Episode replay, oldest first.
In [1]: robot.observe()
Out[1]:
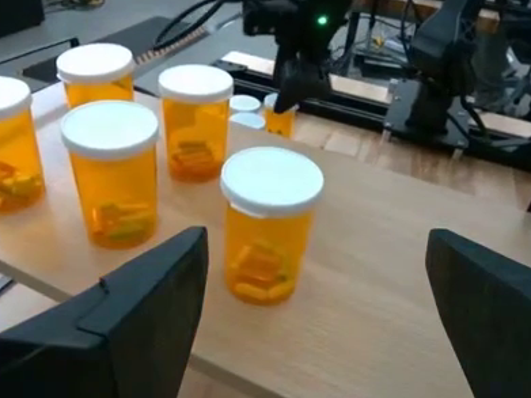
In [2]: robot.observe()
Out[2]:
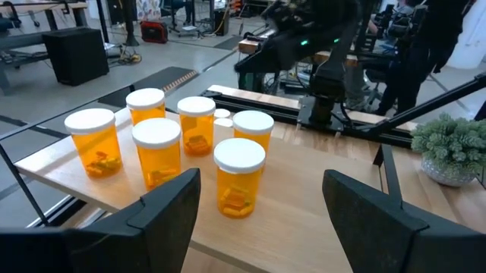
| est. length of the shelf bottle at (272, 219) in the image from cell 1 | 7.7 centimeters |
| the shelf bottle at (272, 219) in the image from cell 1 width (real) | 3.7 centimeters |
